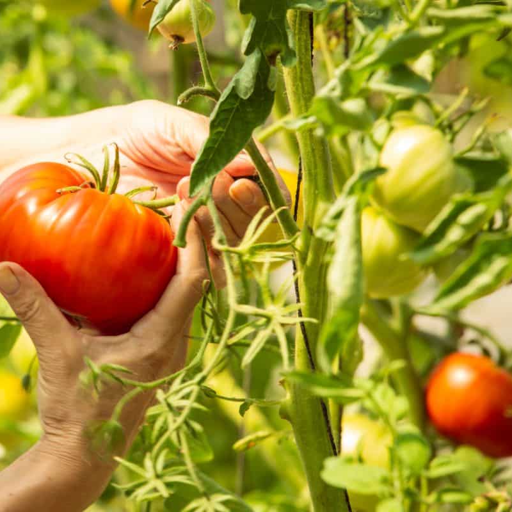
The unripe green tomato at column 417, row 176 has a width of 0.056 m.
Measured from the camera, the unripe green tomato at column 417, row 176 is 0.727 m away.
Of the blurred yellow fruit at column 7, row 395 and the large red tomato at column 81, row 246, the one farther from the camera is the blurred yellow fruit.
